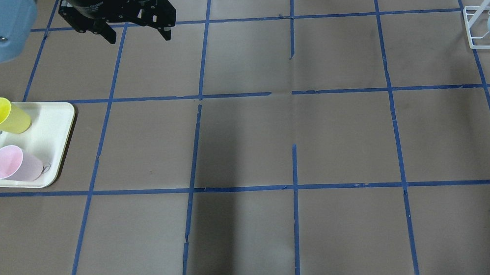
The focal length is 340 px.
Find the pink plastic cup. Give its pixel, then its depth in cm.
(11, 162), 79.9 cm
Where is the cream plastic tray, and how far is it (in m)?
(47, 134), 0.869 m
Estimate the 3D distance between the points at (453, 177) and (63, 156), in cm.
92.7
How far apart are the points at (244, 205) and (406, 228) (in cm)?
35.6
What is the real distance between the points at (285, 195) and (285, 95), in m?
0.25
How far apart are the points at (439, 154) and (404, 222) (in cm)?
18.1
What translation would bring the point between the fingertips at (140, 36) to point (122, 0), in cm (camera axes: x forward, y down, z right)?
-12.0, -2.4, 2.8
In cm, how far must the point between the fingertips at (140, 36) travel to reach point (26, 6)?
28.6
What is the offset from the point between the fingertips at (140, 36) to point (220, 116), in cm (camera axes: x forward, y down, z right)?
30.4, 15.0, 7.4
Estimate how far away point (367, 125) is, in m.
0.83
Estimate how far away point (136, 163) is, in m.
0.83
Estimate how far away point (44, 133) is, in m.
0.87
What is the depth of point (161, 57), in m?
0.95
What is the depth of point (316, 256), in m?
0.72
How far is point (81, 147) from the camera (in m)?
0.86
